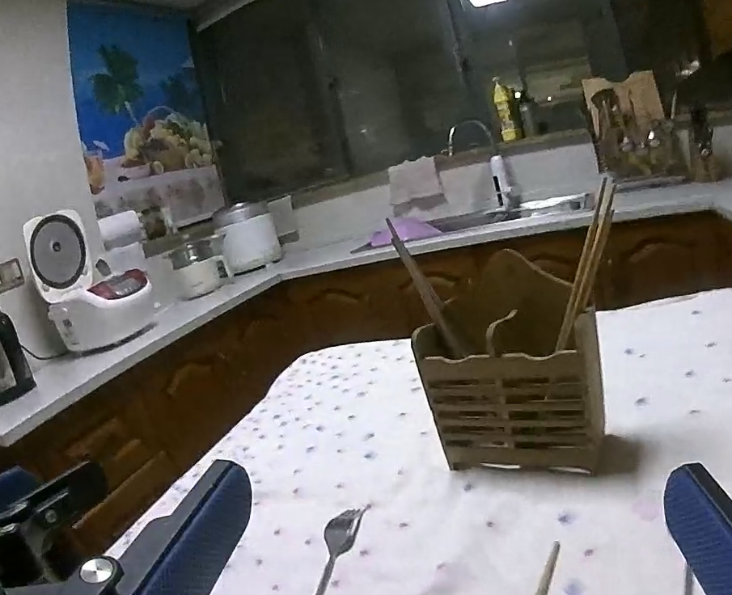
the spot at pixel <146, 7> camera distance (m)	2.07
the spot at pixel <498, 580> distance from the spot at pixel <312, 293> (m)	1.47
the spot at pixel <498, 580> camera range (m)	0.29
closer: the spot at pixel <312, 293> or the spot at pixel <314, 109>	spot at pixel <312, 293>
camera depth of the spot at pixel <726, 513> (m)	0.07
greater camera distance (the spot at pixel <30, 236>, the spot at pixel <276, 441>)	spot at pixel <30, 236>
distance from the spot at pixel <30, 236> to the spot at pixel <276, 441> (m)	1.23
